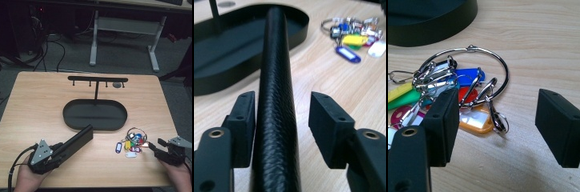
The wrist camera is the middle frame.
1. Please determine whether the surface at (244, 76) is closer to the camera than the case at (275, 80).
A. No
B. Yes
A
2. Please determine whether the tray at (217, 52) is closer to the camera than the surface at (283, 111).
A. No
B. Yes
A
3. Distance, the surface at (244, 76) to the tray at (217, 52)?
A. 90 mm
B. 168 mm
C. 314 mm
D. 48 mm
A
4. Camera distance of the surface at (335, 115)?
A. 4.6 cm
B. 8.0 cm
B
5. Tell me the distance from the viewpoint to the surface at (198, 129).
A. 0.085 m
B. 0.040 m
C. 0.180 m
C
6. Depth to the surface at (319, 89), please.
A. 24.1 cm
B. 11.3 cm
A
